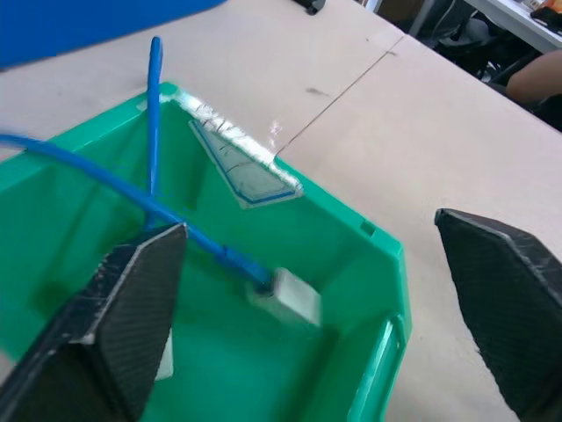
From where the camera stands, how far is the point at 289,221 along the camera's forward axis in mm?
175

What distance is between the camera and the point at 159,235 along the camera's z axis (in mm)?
81

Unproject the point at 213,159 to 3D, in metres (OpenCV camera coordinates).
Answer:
(-0.034, -0.026, 0.175)

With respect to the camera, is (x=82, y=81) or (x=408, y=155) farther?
(x=408, y=155)

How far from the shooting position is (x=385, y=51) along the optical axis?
48.9 centimetres

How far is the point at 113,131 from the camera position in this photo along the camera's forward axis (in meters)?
0.154

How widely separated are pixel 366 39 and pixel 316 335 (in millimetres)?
448

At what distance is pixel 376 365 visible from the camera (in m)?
0.155

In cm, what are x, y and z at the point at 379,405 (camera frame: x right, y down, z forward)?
(4.2, 8.2, 14.4)

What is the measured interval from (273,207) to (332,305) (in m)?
0.064

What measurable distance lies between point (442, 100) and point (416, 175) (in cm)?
17.7

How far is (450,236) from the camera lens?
0.297 ft

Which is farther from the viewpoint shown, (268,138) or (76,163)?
(268,138)

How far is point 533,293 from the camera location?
2.44 inches

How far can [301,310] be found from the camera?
18.5 cm

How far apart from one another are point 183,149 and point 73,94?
0.145m

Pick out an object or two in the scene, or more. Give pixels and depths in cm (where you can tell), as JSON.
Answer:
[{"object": "white coupler", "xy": [295, 299], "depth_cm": 18.5}, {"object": "bin", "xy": [386, 289], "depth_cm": 16.4}, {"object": "blue cable", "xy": [132, 192]}]
